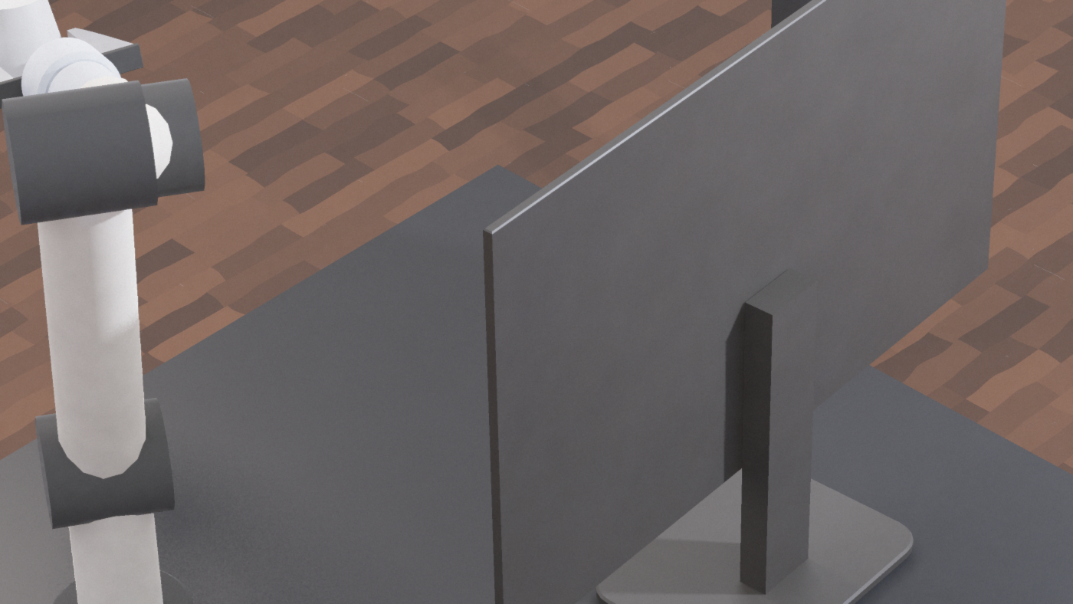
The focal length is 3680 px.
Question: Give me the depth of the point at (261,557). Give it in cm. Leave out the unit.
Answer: 290

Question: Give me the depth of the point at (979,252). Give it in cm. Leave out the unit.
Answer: 297

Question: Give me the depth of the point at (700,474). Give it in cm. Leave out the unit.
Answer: 274

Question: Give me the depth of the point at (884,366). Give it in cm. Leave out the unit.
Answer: 408

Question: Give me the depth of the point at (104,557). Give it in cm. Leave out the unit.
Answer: 273

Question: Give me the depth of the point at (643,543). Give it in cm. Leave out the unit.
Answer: 271

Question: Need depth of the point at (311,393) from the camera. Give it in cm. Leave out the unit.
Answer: 307

